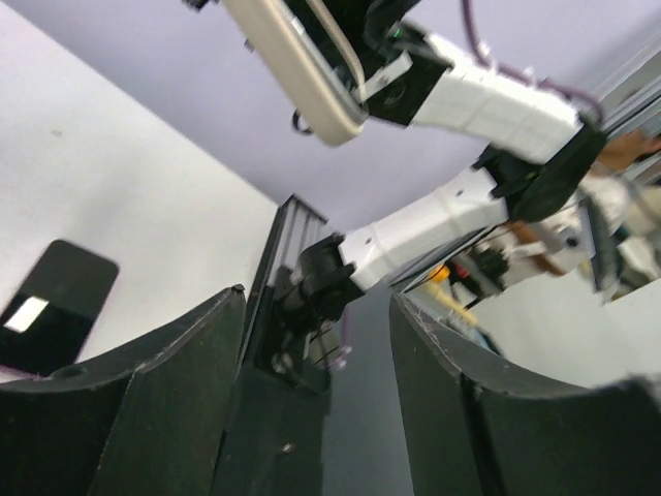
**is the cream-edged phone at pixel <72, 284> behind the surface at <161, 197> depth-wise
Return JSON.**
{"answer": false}

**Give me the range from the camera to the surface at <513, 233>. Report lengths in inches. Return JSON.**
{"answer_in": 54.8}

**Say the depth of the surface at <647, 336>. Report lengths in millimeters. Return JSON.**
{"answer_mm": 1999}

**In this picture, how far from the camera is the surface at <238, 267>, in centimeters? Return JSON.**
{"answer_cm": 59.1}

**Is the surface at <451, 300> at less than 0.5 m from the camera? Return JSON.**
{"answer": false}

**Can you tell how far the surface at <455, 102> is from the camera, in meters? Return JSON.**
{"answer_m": 0.321}

